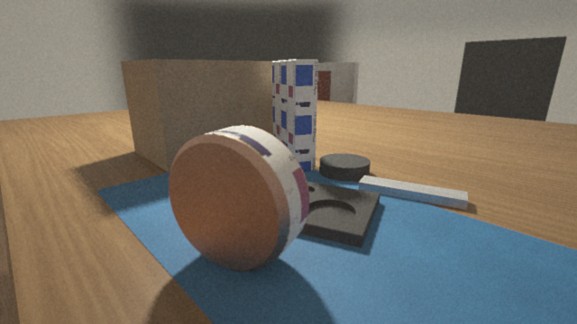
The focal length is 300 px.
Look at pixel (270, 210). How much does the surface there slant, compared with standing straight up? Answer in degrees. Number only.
0

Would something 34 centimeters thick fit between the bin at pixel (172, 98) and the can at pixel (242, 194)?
no

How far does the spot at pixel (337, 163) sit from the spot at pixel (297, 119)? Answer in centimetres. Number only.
7

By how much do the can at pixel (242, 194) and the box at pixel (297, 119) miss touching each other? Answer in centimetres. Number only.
15

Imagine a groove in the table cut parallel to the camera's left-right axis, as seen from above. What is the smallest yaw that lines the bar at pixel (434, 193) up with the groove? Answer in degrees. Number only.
28

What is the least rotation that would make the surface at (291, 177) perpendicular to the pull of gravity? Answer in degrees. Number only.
62

